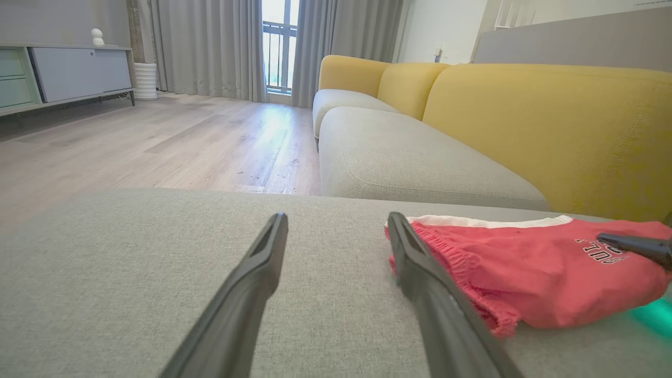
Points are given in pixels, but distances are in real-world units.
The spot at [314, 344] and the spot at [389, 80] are 2.417 m apart.
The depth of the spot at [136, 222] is 0.284 m.
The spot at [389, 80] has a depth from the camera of 2.244 m.
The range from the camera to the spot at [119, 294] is 0.195 m.
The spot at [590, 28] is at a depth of 0.898 m.
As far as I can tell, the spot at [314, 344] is 0.179 m from the camera.
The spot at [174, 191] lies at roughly 0.378 m from the camera.
